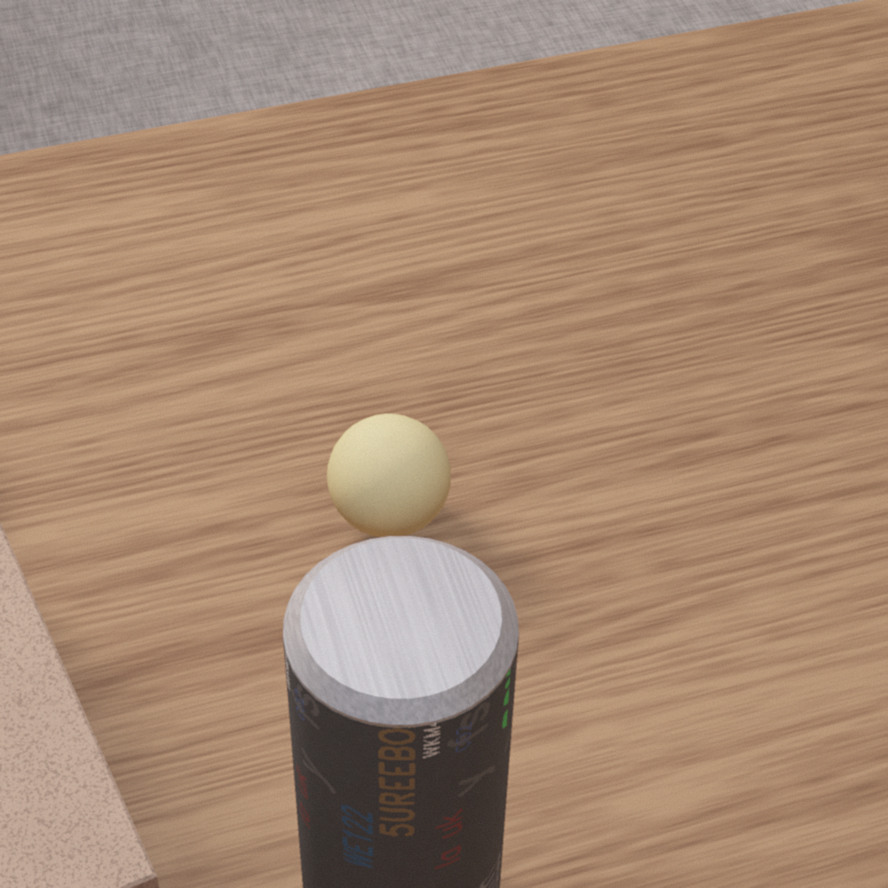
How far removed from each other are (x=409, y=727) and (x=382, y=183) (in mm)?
365

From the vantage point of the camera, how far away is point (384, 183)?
72.7 cm

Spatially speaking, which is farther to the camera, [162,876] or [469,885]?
[162,876]

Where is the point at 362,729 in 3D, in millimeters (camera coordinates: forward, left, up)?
(403, 18, -62)

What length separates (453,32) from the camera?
7.202 ft

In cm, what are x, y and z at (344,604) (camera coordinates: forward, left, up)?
(41.6, 2.2, -3.6)

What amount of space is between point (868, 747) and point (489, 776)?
0.166 metres

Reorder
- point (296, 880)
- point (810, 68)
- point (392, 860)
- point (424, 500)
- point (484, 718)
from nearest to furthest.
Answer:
point (484, 718) < point (392, 860) < point (296, 880) < point (424, 500) < point (810, 68)

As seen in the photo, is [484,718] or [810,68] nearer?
[484,718]

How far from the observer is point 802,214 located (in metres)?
0.718

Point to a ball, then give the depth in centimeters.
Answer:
(389, 475), 57.6 centimeters

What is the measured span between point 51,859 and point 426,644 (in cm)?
11.2

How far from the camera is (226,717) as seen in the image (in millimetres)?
556

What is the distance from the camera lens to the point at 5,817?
453 mm

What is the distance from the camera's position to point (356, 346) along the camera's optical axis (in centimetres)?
66.4

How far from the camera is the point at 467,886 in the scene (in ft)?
1.515

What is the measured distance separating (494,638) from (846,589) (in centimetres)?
21.7

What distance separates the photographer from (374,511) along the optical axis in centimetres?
58.0
